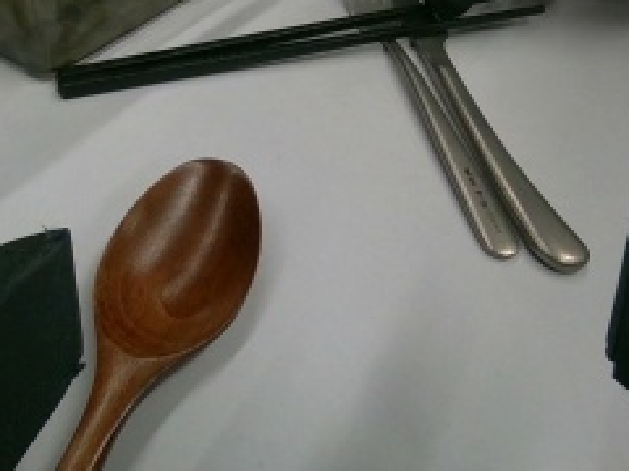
### Which lies at the greater depth: the spot at (x=438, y=440) or the spot at (x=370, y=48)?
The spot at (x=370, y=48)

### Identify the one closer to the camera: the spoon at (x=176, y=247) or the spot at (x=554, y=153).
The spoon at (x=176, y=247)

### Tell me the distance from the viewpoint to the spot at (x=260, y=51). Round it. Don't use digits.
Twenty-four centimetres

### Camera distance of the spot at (x=570, y=268)? Round it. Don't use digits.
Nineteen centimetres

### Estimate depth: the spot at (x=604, y=412). Round it. Don't use digits.
Sixteen centimetres

### The spot at (x=237, y=210): more than 30 centimetres from the lens or not?
No

